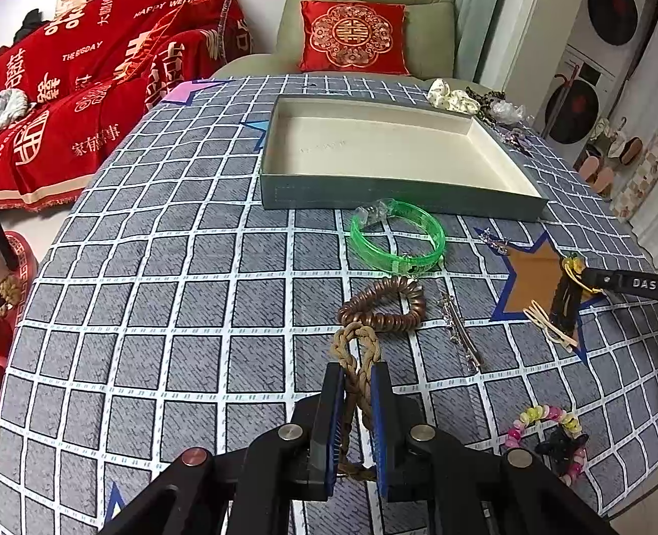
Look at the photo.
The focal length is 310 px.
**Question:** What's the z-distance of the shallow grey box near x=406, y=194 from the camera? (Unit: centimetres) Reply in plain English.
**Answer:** 26.0 cm.

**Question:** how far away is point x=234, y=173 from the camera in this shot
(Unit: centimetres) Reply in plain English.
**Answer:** Point x=234, y=173 sits about 29.8 cm away.

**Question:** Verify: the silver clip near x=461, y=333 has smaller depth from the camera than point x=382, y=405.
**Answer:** no

